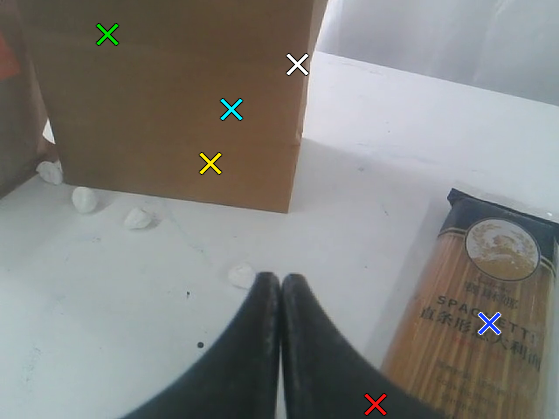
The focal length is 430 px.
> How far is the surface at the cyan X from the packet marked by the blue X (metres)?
0.229
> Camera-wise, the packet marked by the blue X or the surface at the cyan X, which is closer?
packet marked by the blue X
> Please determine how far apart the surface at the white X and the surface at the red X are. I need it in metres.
0.264
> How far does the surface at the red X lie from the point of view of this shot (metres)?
0.062
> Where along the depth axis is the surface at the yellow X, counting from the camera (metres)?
0.364
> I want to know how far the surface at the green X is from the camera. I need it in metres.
0.303
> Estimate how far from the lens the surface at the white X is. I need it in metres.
0.298
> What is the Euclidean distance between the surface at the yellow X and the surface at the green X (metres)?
0.122
